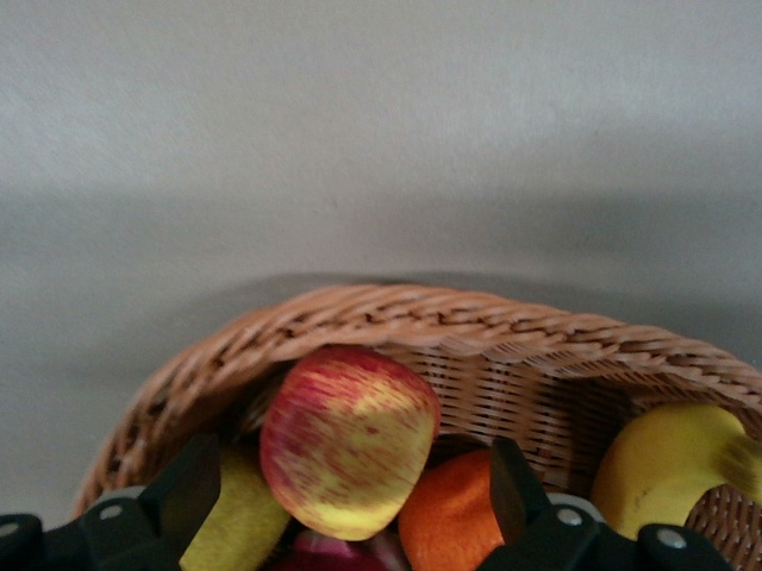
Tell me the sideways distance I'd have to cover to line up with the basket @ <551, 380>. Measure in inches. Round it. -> right 4 inches
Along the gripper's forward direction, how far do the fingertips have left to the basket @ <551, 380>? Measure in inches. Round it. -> 3 inches
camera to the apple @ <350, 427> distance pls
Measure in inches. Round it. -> 6 inches
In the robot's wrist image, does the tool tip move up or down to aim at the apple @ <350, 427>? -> up
